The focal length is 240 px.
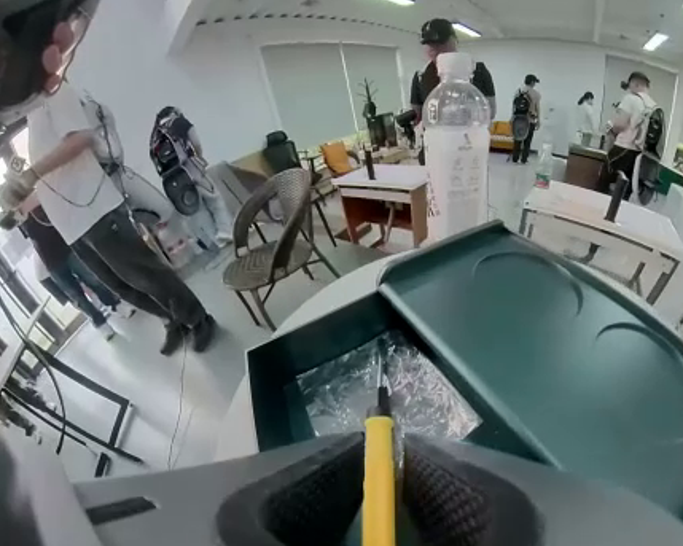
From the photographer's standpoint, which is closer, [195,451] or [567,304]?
[567,304]

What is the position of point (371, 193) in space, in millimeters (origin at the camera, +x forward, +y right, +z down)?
(1447, 172, -485)

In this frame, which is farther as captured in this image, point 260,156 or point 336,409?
point 260,156

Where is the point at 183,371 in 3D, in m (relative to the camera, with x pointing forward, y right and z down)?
(1.292, -0.978, 0.549)

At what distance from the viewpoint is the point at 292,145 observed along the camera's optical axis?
3620mm

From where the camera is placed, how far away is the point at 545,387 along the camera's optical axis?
8.6 centimetres

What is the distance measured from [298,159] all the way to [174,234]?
214.1 cm

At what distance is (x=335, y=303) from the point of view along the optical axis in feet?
0.930

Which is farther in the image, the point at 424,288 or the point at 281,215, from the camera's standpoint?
the point at 281,215

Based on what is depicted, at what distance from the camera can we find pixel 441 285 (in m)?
0.163

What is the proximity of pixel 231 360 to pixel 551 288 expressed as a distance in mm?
1434

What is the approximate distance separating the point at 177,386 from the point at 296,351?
1490 millimetres

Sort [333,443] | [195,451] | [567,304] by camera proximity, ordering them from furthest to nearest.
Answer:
[195,451] → [567,304] → [333,443]

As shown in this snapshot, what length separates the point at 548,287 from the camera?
13.4 cm

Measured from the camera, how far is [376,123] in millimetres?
4299

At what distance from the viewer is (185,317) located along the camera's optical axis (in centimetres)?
136.0

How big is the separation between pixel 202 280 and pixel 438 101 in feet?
7.966

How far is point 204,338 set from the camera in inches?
55.24

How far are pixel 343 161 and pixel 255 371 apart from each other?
4.100m

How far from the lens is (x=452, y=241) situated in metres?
0.184

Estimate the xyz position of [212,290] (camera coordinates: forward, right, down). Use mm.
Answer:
(1965, -1083, 119)

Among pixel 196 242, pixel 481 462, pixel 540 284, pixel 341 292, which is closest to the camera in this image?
pixel 481 462

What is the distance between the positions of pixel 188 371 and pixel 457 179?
1.627 meters
